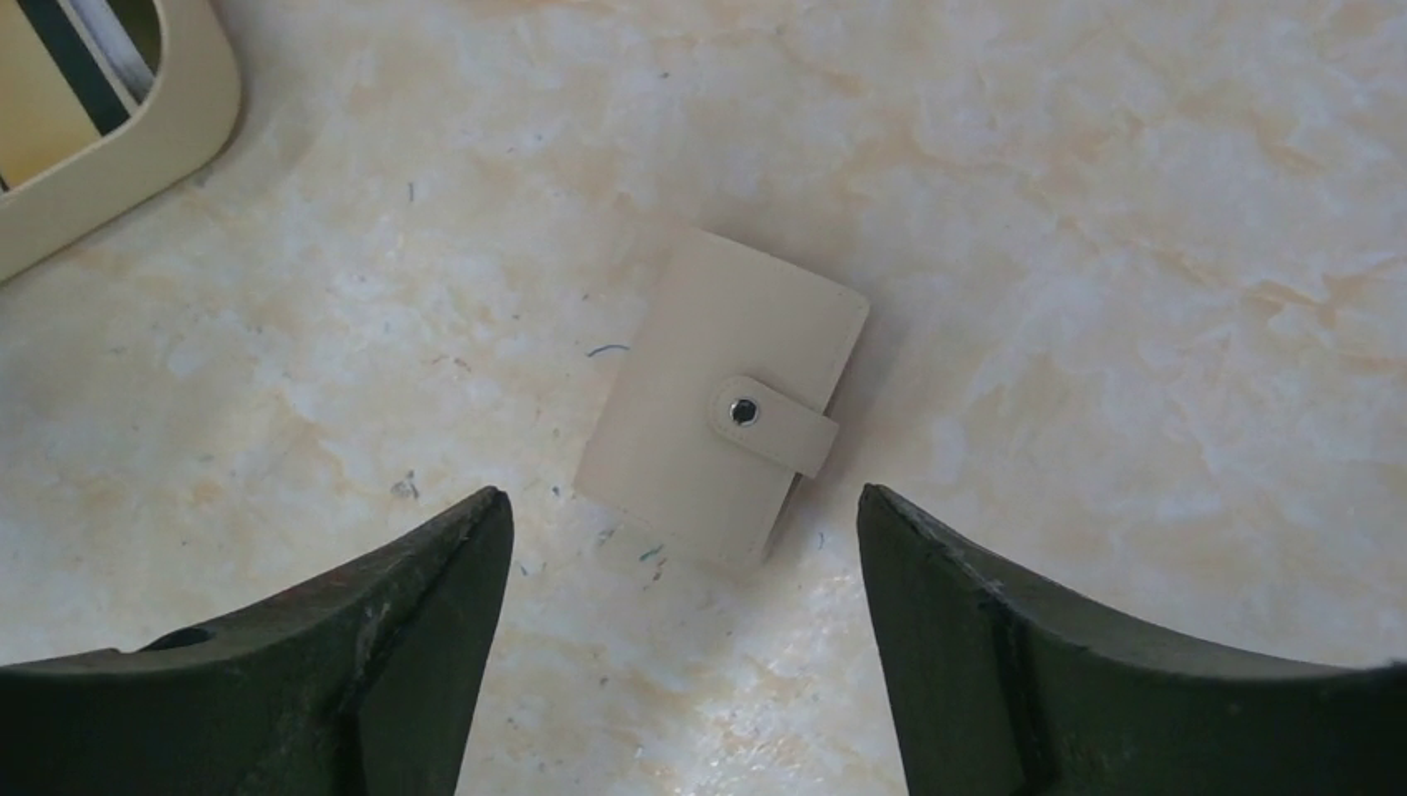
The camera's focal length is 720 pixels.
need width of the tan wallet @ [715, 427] approximately 0.078 metres
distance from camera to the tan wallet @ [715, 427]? approximately 0.245 metres
